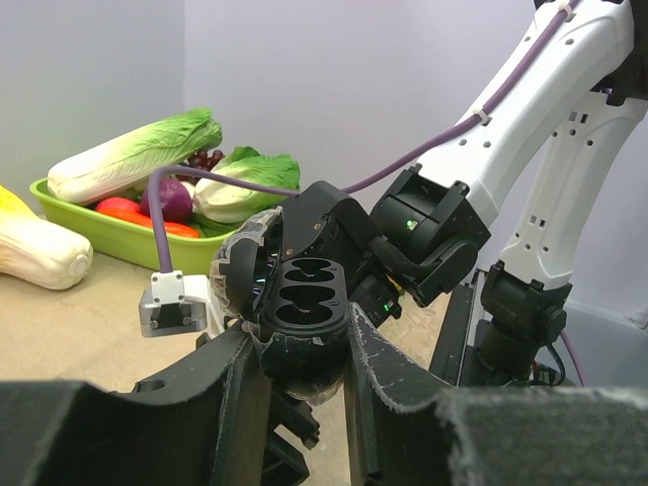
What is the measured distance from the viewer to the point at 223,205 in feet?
1.996

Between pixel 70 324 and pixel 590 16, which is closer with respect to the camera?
pixel 590 16

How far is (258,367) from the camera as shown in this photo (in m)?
0.100

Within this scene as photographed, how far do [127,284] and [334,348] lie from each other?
53.7 centimetres

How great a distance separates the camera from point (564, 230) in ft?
1.284

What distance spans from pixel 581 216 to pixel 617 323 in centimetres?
40.7

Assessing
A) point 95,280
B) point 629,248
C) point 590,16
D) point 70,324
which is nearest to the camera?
point 590,16

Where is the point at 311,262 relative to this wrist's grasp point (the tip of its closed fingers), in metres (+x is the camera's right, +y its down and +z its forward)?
(0.001, -0.018, -0.005)

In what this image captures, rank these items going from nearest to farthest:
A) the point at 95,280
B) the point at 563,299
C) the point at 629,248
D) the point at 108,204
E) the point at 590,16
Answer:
the point at 590,16
the point at 563,299
the point at 95,280
the point at 108,204
the point at 629,248

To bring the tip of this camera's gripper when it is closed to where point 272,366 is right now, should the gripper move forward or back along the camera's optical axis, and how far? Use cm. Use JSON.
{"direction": "back", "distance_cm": 5.1}

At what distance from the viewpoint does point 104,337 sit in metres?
0.451

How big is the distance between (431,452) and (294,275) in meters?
0.098

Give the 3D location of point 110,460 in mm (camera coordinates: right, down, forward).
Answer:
(-21, 21, 38)

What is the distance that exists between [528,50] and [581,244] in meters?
0.508

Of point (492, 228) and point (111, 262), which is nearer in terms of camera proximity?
point (111, 262)

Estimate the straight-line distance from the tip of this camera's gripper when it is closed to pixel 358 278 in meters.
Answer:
0.121

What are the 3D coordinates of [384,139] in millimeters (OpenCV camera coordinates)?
(104, -206, 760)

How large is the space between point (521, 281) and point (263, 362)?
1.307ft

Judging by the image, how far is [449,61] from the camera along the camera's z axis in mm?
673

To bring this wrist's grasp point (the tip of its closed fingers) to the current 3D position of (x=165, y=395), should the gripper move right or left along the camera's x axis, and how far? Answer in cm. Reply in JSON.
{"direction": "left", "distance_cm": 1.9}

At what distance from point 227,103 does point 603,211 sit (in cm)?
76.5

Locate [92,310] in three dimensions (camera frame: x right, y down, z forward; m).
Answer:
(-0.297, 0.080, 0.489)

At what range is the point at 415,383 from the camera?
0.075m

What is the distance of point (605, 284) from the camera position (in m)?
0.689

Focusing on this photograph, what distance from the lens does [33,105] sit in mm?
619

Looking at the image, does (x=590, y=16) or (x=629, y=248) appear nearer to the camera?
(x=590, y=16)

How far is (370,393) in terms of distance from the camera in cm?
7.0
